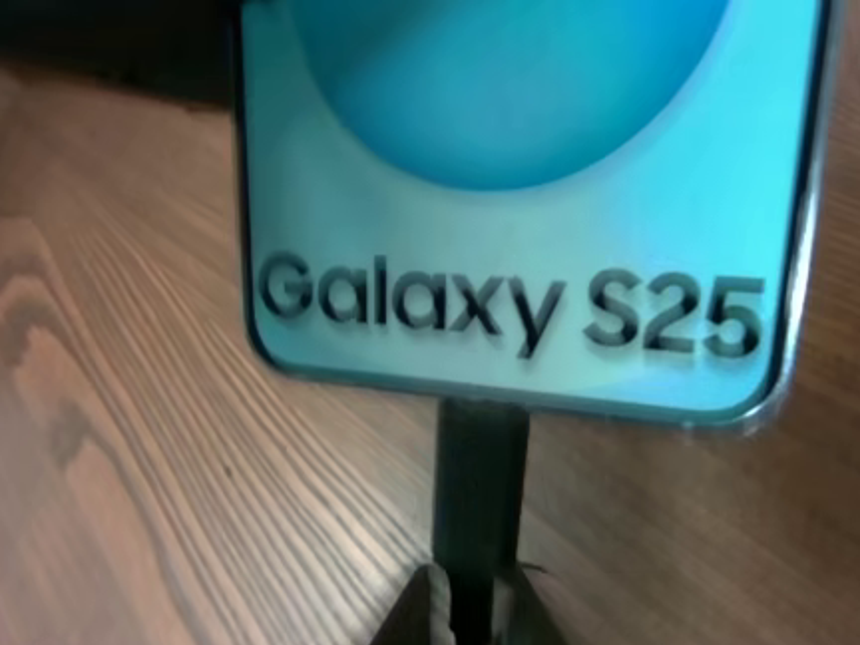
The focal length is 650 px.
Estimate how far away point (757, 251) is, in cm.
6.9
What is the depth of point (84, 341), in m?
0.41
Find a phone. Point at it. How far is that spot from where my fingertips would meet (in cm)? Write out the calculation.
Where the fingertips would meet: at (470, 594), depth ≈ 9.5 cm
Phone: at (532, 162), depth ≈ 7.4 cm
Ahead = object depth - fingertip depth = 7.4 - 9.5 = -2.1 cm
Right of the fingertips ≈ 0.7 cm
Down from the fingertips ≈ -5.7 cm
Distance = √(ahead² + right² + down²) = √((-2.1)² + 0.7² + (-5.7)²) = 6.1 cm
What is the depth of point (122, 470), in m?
0.36
